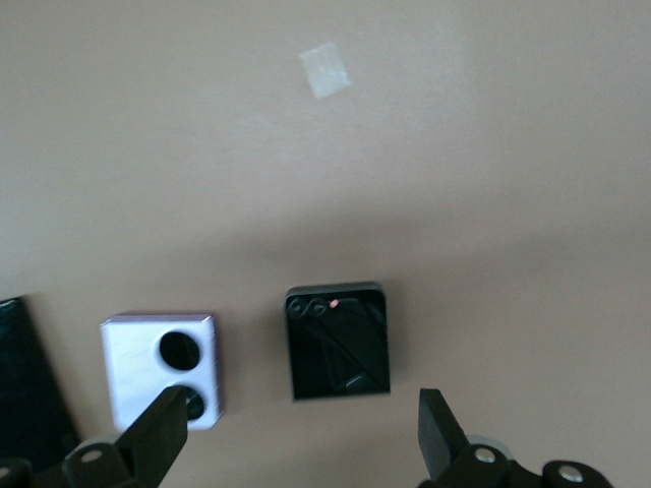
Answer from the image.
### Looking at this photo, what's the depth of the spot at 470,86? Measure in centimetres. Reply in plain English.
Roughly 25.9 cm.

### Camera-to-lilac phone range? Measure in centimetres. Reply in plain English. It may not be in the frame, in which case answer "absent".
That's 27.8 cm.

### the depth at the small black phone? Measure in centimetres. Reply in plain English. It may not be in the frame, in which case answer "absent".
It's roughly 26.9 cm from the lens.

